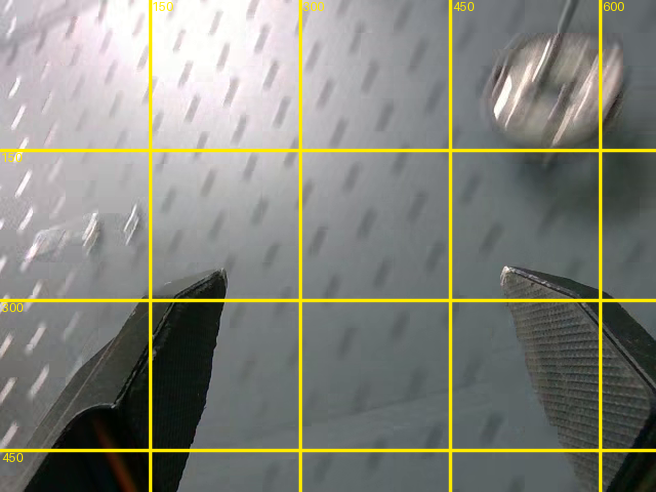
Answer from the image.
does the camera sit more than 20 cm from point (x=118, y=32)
Yep.
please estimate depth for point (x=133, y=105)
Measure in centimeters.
Approximately 24.8 cm.
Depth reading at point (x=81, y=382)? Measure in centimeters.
Approximately 6.1 cm.
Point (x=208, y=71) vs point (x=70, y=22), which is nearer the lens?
Point (x=208, y=71).
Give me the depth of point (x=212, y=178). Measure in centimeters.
Approximately 21.8 cm.
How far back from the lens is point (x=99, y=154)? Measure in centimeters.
Approximately 24.5 cm.
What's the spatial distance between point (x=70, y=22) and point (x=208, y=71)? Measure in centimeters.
Approximately 12.9 cm.
